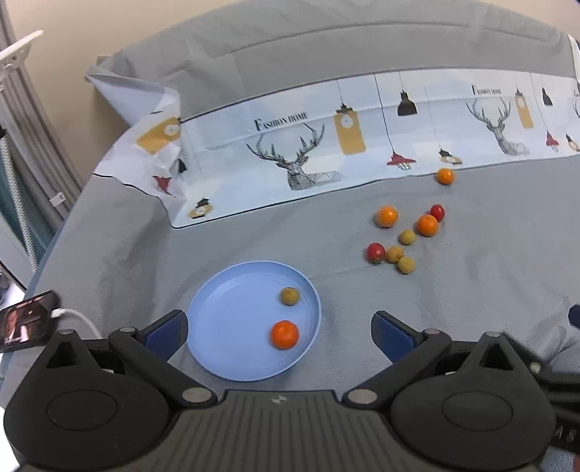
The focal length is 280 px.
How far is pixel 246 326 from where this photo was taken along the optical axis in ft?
1.258

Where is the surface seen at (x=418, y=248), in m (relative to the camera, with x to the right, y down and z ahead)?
(0.214, 0.019, 0.436)

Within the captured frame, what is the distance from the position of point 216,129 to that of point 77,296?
1.587ft

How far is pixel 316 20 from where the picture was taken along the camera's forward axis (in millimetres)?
505

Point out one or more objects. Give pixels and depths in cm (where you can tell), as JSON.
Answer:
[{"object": "small tan fruit", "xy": [290, 296], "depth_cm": 39.3}, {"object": "light blue plate", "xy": [221, 317], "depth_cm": 39.6}, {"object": "white cable", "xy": [60, 312]}]

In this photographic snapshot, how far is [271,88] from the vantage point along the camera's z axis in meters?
0.586

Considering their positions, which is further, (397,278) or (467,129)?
(467,129)

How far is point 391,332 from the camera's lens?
0.115 meters

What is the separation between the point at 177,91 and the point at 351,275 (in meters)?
0.518

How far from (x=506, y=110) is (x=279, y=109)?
0.674 metres

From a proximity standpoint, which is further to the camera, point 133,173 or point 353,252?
point 133,173

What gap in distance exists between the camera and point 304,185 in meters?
0.609

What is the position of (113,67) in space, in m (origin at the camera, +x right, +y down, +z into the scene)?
(-0.438, -0.429, 0.509)

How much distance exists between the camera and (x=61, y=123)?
2.245ft

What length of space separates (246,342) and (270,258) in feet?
0.511

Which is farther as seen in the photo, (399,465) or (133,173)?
(133,173)

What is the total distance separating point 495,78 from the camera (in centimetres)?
55.8

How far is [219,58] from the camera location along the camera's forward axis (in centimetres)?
53.5
